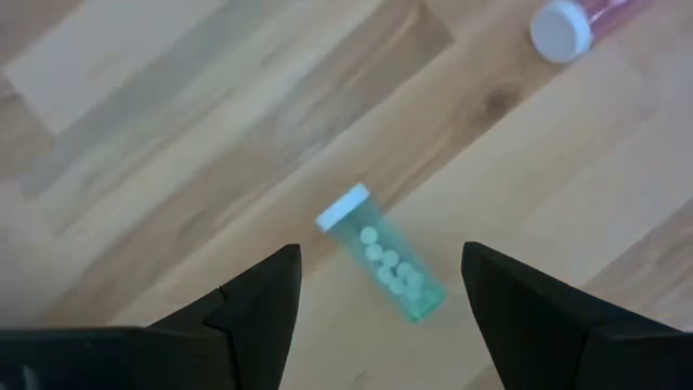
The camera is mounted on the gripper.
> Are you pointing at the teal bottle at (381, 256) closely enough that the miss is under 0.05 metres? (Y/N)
Y.
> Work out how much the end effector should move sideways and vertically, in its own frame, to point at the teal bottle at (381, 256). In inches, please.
0.2 right, 1.2 down
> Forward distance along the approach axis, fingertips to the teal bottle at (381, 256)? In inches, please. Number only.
2.2
